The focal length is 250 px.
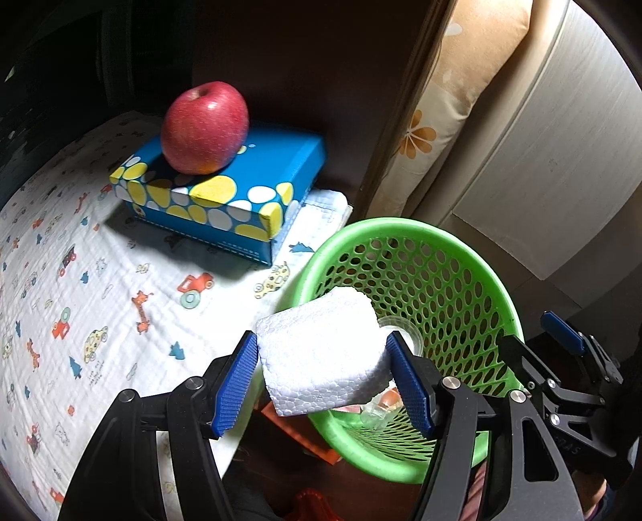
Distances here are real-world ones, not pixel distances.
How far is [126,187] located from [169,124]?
107 millimetres

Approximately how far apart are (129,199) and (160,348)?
17.0cm

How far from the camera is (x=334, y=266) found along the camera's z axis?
24.5 cm

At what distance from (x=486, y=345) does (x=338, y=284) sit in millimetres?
215

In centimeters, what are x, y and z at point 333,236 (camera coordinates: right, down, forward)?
(1.2, -3.3, 22.9)

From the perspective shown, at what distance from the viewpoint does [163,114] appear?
17.12 inches

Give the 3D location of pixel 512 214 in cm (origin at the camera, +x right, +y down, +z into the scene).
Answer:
(43.6, -13.2, 42.3)

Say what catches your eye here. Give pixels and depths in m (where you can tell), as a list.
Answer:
- red apple (204, 128): 0.157 m
- printed white cloth (80, 281)
- white foam block (321, 352): 0.114 m
- green mesh basket (433, 240)

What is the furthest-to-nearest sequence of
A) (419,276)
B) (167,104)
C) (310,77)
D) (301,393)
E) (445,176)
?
(445,176)
(167,104)
(419,276)
(310,77)
(301,393)

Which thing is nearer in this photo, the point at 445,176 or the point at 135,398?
the point at 135,398

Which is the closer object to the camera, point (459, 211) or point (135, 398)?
point (135, 398)

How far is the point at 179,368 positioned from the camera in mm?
187

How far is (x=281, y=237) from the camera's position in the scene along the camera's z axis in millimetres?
244

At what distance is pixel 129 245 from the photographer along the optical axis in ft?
0.804

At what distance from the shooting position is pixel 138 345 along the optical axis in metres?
0.190

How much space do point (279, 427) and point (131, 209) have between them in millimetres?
456

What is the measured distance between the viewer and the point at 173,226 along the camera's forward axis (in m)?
0.249

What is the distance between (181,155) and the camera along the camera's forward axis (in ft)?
0.545
